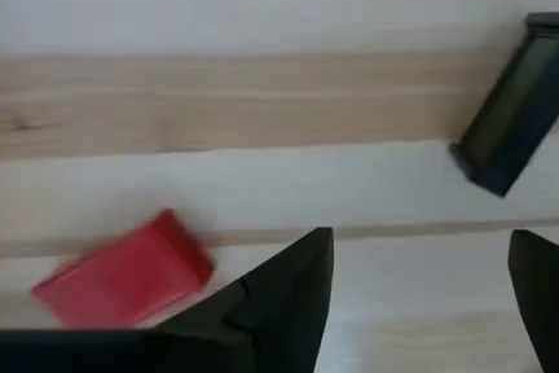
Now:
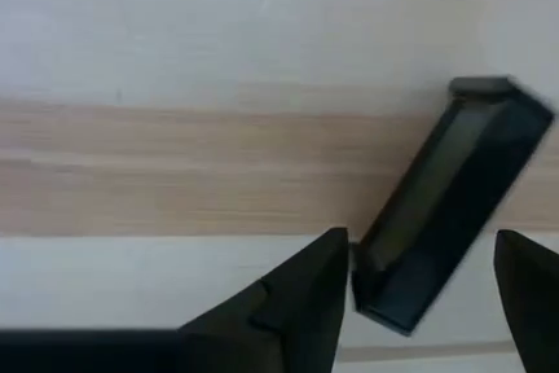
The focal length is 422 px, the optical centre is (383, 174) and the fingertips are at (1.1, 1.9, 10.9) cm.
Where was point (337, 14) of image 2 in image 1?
out of view
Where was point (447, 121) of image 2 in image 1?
[524, 47]
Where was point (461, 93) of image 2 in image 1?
[535, 25]
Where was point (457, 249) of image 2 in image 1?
[531, 144]
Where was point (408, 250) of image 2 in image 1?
[497, 146]
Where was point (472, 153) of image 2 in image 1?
[544, 74]
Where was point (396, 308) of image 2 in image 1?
[493, 183]
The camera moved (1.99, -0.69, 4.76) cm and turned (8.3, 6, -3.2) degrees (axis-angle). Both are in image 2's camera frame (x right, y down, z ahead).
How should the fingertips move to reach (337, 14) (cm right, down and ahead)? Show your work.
Match in image 1: out of view, so can't triangulate
Estimated depth ~ 11.5 cm
Right of the camera = (x - centre x) * depth / focal length = (337 - 383) * 11.5 / 422 = -1.3 cm
Down from the camera = (y - centre y) * depth / focal length = (14 - 174) * 11.5 / 422 = -4.4 cm
Offset = (right, down, depth) - fingertips = (-1.3, -4.4, 11.5) - (1.1, 1.9, 10.9) = (-2.4, -6.3, 0.6) cm
Would the fingertips close on that exact spot? no
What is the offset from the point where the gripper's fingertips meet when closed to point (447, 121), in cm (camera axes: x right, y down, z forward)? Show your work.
Match in image 1: (524, 47)
Lens distortion: small
Corrected for the turn = (524, 47) rotated by (-8.3, -6, 3.2) degrees = (478, 120)
Disparity in x = 478 - 447 = 31 px
Pixels from centre = 478 - 383 = 95 px
Depth = (focal length * move right - pixels from centre * move ahead) / disparity = (422 * 1.99 - 95 * 4.76) / 31 = (839.78 - 452.2) / 31 = 387.58 / 31 = 12.5 cm
Right of the camera = (x - centre x) * depth / focal length = (447 - 383) * 12.5 / 422 = 1.9 cm
Down from the camera = (y - centre y) * depth / focal length = (121 - 174) * 12.5 / 422 = -1.6 cm
Offset = (right, down, depth) - fingertips = (1.9, -1.6, 12.5) - (1.1, 1.9, 10.9) = (0.8, -3.5, 1.6) cm
Would the fingertips close on that exact spot? no
